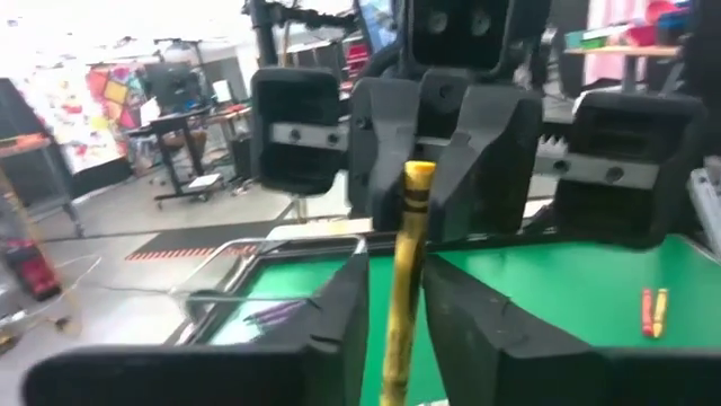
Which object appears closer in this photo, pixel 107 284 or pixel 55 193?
pixel 107 284

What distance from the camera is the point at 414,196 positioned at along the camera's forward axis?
0.10 metres

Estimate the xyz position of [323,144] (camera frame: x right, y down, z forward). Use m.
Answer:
(-0.020, -0.030, 0.179)

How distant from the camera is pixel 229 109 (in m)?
4.71

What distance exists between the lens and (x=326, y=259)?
69.3cm

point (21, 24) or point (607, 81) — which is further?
point (21, 24)

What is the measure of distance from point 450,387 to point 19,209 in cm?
420.7

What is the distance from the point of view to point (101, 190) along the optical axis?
506.1 cm

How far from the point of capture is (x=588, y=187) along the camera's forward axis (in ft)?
0.53

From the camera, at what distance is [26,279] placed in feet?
8.16

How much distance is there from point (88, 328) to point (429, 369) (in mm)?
2507

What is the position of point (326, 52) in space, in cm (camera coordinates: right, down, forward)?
(-57.5, -234.9, 556.0)

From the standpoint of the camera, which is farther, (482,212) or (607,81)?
(607,81)

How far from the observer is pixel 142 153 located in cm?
532.3

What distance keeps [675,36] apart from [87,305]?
379.3 centimetres

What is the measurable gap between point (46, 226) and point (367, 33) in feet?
15.74

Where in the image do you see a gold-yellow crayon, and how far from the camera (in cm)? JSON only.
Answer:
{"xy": [402, 281], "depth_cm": 10.5}

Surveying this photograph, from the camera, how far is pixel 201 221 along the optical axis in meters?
3.49
